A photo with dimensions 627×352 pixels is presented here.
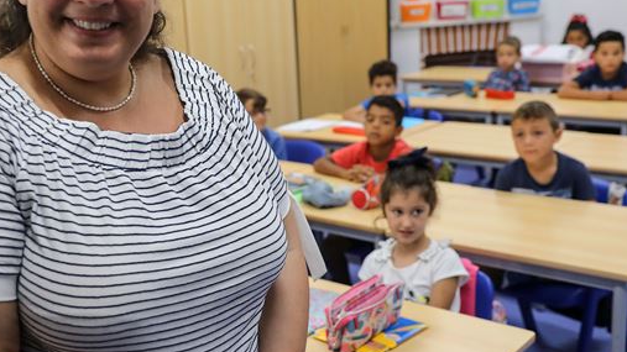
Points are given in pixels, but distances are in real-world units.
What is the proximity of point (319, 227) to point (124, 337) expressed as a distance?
2074 millimetres

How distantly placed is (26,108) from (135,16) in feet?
0.61

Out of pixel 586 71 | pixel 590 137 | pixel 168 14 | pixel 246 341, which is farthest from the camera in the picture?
pixel 586 71

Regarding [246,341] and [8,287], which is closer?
[8,287]

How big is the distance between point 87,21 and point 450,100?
4390mm

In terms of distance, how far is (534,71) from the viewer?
237 inches

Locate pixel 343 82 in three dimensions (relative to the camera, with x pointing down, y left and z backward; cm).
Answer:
(-74, -23, -634)

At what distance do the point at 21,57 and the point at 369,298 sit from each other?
1.07 m

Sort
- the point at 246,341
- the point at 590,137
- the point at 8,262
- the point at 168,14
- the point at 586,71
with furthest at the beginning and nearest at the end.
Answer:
the point at 586,71, the point at 590,137, the point at 168,14, the point at 246,341, the point at 8,262

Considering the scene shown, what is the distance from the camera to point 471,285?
236 centimetres

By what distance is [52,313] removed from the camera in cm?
94

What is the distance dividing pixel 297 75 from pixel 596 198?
315 cm

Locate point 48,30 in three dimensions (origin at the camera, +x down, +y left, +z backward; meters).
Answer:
(-0.19, 0.34, -1.03)

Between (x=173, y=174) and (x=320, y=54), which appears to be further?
(x=320, y=54)

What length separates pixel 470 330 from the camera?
6.45ft

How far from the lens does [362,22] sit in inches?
255

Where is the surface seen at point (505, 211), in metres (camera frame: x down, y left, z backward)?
(0.13, -0.70, -2.91)

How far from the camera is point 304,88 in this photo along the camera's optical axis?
603cm

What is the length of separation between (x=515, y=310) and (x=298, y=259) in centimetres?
255

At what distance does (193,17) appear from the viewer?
5.14 m

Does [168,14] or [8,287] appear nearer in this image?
[8,287]

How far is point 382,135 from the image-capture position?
3.47m

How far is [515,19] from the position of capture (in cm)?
747
